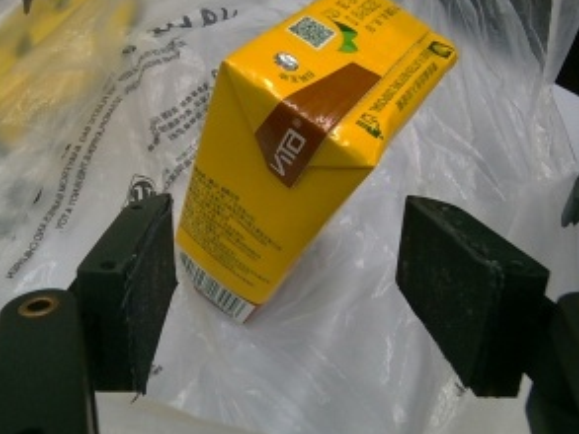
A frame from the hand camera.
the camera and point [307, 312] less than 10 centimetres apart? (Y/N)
N
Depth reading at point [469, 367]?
8.1 centimetres
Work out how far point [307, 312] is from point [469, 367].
10.9 centimetres
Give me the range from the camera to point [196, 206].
13.2 centimetres
